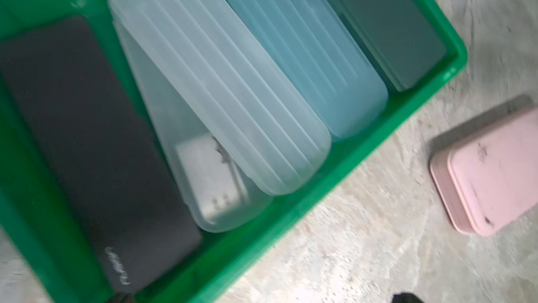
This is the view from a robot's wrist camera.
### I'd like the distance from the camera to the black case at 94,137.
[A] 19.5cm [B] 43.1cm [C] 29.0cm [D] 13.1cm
A

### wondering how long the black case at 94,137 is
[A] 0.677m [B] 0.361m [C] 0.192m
C

